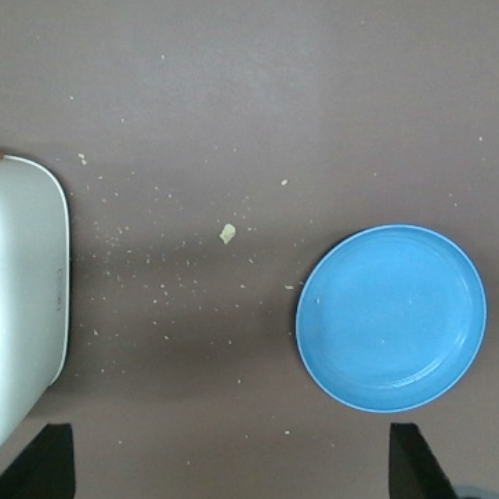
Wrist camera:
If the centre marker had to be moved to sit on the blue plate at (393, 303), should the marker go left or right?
right

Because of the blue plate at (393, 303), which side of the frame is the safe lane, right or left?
left

